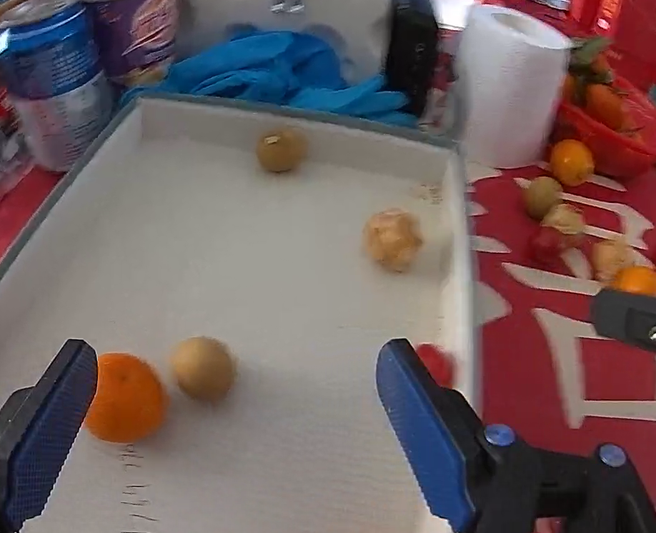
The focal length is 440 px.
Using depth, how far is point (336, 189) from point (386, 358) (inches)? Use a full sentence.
A string stretched from point (336, 189) to point (386, 358) would measure 6 in.
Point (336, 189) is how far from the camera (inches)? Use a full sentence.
The camera sees point (336, 189) at a depth of 10 in.
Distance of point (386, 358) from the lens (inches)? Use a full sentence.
The distance from the camera to point (386, 358) is 4 in.
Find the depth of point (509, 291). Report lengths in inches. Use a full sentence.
The depth at point (509, 291) is 9 in.
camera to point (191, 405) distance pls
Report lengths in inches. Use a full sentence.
The estimated depth of point (191, 405) from the camera is 7 in.
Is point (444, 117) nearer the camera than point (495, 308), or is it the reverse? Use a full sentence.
Between point (444, 117) and point (495, 308), the one closer to the camera is point (495, 308).
